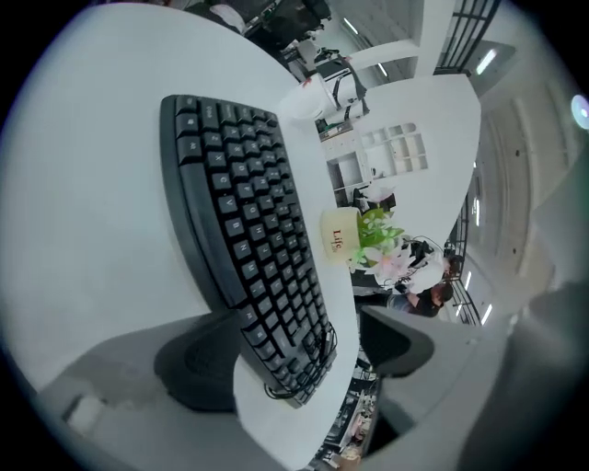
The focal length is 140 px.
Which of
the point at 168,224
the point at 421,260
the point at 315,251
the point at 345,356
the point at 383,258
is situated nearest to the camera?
the point at 168,224

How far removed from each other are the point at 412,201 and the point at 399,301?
6.475ft

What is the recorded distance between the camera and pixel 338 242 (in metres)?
0.27

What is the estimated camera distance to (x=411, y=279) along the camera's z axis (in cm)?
98.6

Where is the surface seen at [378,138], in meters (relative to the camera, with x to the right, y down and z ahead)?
(1.499, -1.886, 2.042)

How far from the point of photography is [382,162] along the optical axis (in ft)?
7.23

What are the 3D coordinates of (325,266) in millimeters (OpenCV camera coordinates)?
(57, 58, 289)

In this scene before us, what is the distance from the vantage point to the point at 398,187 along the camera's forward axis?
7.321 feet

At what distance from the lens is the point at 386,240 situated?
201 mm

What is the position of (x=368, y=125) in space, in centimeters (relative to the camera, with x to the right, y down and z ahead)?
(131.3, -213.1, 200.2)

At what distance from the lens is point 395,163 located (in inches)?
80.58

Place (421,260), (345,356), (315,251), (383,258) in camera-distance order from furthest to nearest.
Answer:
1. (421,260)
2. (345,356)
3. (315,251)
4. (383,258)

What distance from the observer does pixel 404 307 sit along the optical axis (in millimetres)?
1253

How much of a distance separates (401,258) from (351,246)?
9.6cm

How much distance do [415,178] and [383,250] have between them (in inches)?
115.85

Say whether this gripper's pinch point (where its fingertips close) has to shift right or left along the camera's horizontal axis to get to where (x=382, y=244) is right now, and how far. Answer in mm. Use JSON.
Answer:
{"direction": "right", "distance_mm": 127}

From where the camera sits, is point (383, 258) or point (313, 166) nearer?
point (383, 258)

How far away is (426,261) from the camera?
89.5cm

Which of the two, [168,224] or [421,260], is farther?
[421,260]

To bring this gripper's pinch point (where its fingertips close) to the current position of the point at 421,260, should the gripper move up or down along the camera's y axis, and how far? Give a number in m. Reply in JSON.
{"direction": "down", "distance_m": 0.126}

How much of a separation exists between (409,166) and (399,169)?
7.77 inches

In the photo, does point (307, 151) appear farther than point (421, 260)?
No

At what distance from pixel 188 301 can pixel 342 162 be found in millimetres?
3248

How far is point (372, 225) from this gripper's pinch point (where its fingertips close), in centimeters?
18.0

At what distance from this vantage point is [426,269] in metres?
0.91

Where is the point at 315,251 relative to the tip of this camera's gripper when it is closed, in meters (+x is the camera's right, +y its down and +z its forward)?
(0.023, -0.030, 0.146)

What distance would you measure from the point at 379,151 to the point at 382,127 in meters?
0.46
